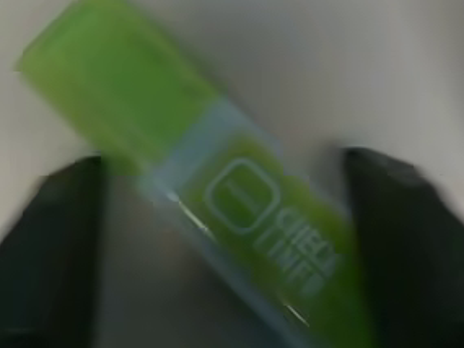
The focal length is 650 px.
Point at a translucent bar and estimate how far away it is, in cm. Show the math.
Location: (204, 204)
Edges: (57, 17), (372, 335)
Span in the image = sqrt((372 - 57)^2 + (335 - 17)^2) = 448 px
Physical span: about 8.4 cm
Depth = focal length * physical span / span in the image = 650 * 8.4 / 448 = 12.2 cm
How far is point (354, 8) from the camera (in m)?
0.136
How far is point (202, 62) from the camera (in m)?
0.134
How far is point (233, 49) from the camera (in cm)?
13.5
